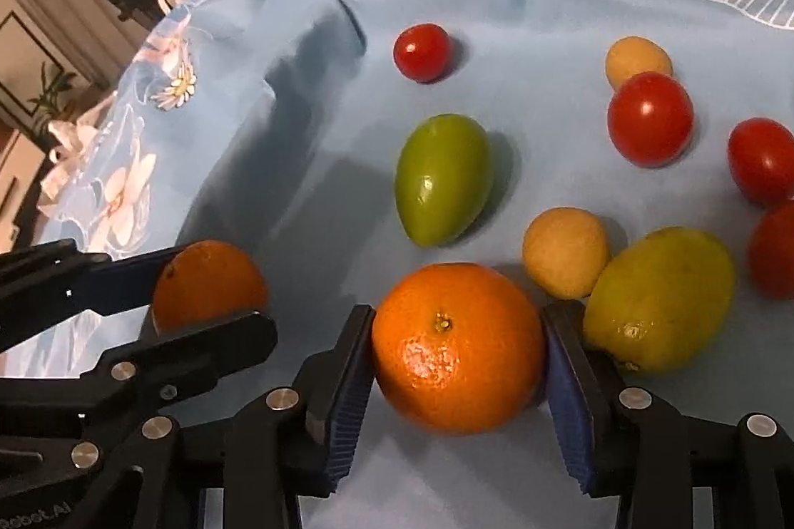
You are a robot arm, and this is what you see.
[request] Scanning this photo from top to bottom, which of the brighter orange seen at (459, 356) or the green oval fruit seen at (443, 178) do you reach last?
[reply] The brighter orange.
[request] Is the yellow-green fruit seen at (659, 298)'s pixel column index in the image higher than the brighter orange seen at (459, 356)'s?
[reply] Yes.
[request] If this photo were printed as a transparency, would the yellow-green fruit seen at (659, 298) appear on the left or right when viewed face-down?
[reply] Left.
